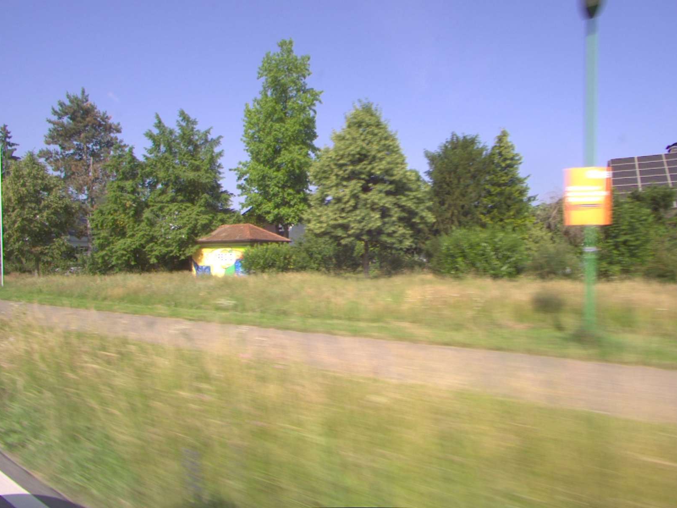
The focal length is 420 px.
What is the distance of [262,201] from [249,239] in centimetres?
847

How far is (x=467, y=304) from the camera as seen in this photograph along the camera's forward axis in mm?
8825

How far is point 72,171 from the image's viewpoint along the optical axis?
3917cm

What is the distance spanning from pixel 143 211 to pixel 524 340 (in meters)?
28.8

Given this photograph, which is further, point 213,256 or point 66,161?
point 66,161

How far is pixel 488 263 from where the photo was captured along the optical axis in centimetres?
1566

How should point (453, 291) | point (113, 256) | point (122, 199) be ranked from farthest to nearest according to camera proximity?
point (113, 256) → point (122, 199) → point (453, 291)

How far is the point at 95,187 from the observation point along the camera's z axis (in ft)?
127

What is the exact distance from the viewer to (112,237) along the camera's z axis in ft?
94.5

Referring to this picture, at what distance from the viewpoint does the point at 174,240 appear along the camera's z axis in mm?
29553

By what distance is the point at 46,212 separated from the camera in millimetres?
29599

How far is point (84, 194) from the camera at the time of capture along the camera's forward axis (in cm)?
4016

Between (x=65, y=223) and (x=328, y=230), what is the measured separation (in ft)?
83.5

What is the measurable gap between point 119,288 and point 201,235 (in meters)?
15.5

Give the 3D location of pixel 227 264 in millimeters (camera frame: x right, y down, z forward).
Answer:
(-7461, 706, 28446)

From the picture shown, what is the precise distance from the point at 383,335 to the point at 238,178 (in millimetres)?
30087

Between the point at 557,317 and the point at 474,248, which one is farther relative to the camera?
the point at 474,248

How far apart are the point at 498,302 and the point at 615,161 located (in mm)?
29785

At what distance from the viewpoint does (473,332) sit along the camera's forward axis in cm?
755

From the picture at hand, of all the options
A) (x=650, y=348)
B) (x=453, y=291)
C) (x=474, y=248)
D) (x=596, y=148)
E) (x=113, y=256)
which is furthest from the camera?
(x=113, y=256)

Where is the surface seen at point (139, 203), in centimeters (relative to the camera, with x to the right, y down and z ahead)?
(-1363, -332, 2936)

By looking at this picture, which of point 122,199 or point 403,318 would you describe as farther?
point 122,199

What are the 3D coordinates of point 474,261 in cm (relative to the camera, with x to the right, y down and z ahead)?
(524, 30, 1567)
